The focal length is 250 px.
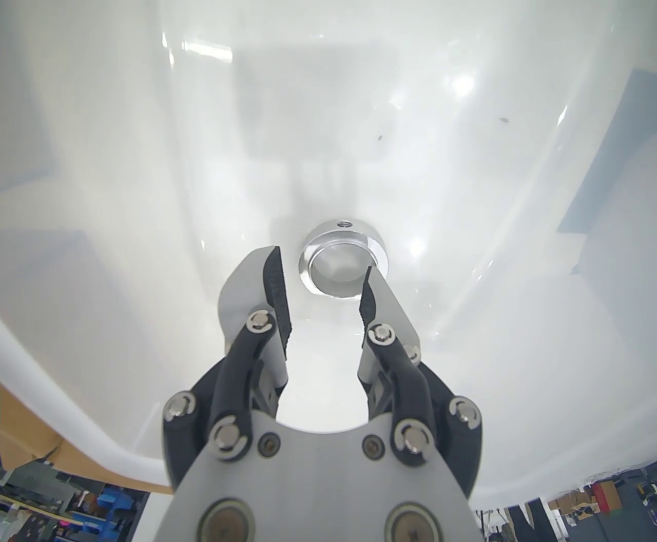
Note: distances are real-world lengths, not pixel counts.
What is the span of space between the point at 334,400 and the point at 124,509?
4793mm

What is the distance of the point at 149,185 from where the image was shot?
5.00 inches

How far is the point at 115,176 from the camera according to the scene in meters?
0.125

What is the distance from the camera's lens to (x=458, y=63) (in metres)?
0.091

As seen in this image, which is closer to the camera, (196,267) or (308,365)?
(196,267)

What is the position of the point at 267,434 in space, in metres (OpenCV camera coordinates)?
(-0.013, 0.040, 0.061)

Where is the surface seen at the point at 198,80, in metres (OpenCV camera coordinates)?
(-0.052, -0.082, 0.100)

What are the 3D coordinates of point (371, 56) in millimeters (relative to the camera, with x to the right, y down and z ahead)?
(20, -85, 92)

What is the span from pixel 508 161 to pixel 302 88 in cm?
9.9

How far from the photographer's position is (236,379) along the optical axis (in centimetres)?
7.2

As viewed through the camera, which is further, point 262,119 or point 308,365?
point 308,365

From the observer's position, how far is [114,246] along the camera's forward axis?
150 mm

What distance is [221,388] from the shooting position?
7.0 cm

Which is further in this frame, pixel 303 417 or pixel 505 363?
pixel 303 417

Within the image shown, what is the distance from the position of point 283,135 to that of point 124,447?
0.160 metres

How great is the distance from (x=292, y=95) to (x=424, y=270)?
11.4cm

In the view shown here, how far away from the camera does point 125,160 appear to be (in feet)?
0.394

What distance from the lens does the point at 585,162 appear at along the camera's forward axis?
0.350ft

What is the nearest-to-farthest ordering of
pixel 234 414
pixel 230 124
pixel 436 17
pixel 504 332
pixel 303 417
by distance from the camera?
1. pixel 234 414
2. pixel 436 17
3. pixel 230 124
4. pixel 504 332
5. pixel 303 417

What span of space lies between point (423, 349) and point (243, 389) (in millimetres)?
162

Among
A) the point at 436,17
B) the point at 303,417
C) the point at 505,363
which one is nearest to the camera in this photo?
the point at 436,17

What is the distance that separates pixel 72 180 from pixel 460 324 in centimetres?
25.7

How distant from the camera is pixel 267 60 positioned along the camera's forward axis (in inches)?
3.73
